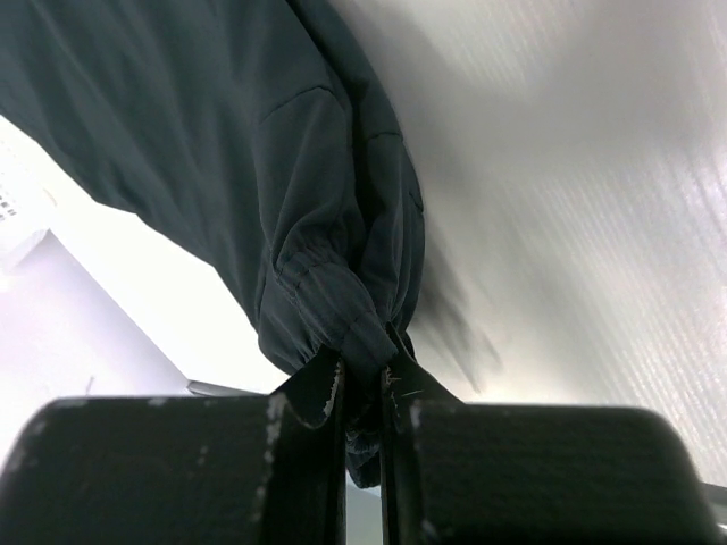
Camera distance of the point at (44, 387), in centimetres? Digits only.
69

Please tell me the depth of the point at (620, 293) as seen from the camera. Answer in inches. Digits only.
7

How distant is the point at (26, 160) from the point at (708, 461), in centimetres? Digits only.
72

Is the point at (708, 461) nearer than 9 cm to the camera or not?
nope

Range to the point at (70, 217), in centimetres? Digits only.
59

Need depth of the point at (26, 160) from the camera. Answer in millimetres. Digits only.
532

